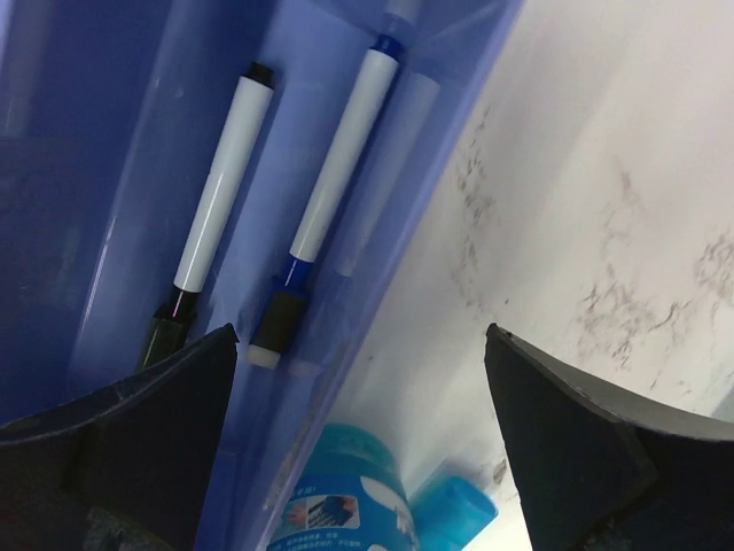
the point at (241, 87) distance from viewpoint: 13 cm
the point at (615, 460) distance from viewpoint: 7 cm
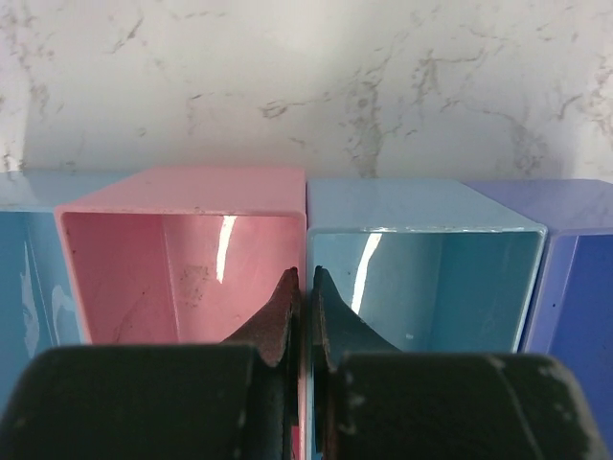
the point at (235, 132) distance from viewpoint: 18 cm
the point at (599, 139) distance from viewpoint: 19 cm
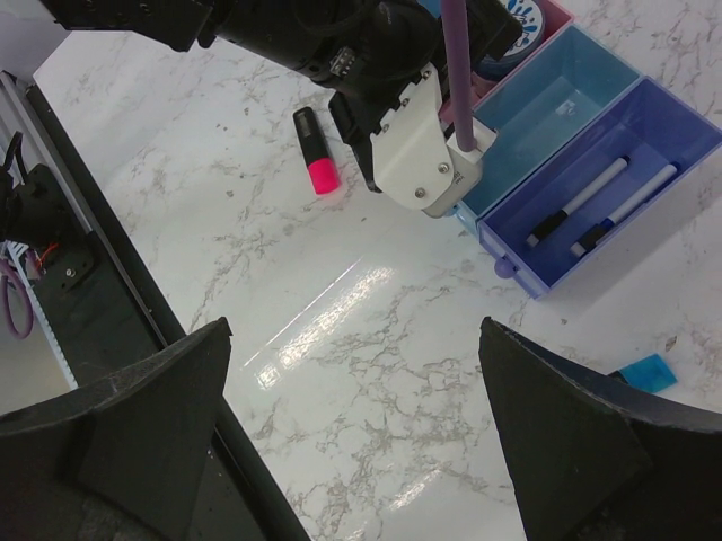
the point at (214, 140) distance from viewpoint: 54 cm
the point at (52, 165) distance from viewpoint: 62 cm
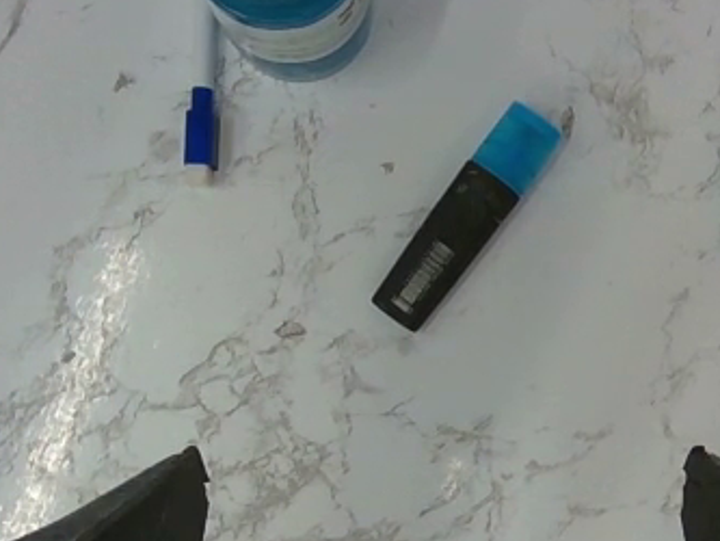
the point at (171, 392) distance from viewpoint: 37 cm
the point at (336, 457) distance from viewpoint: 37 cm
